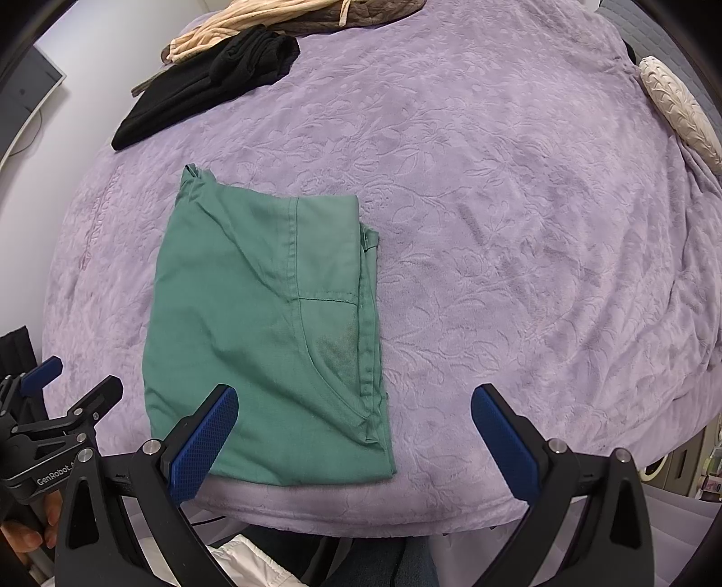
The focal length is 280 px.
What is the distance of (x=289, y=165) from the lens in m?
0.314

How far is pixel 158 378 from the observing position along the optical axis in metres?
0.211

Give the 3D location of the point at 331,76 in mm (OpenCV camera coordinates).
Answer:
(-41, -406, 362)

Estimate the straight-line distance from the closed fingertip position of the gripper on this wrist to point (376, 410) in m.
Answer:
0.097

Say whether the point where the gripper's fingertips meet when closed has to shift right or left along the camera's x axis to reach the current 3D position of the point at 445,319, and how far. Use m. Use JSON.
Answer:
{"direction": "right", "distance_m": 0.082}

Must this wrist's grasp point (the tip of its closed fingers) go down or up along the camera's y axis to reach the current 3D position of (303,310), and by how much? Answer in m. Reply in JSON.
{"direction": "up", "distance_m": 0.034}

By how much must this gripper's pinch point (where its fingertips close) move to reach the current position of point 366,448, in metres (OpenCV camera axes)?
(0.008, 0.072, 0.066)

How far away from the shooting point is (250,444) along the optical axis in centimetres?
20.3

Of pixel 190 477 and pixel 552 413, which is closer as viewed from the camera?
pixel 190 477

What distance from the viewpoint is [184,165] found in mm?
342

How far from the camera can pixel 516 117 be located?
0.311 meters

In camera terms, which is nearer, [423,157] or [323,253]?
[323,253]

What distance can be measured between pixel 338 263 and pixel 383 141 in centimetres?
19.7

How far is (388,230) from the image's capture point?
0.285 metres

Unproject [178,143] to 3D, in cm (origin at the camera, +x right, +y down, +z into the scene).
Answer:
(-31.9, -29.8, 36.5)

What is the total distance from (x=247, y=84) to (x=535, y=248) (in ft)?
1.786

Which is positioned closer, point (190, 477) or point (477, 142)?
point (190, 477)

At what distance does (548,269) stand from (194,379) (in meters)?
0.366

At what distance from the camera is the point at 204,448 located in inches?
2.99

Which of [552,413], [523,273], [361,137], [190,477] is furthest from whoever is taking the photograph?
[361,137]

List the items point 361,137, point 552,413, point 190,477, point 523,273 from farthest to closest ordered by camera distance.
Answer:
1. point 361,137
2. point 523,273
3. point 552,413
4. point 190,477

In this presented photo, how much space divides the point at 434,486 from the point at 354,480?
72mm

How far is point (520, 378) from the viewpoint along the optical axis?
0.715 feet

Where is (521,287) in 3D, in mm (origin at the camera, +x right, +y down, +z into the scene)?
(171, -21, 248)

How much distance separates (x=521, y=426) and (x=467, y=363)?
16.0 cm

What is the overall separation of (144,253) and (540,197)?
1.808ft

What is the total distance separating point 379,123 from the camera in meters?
0.317
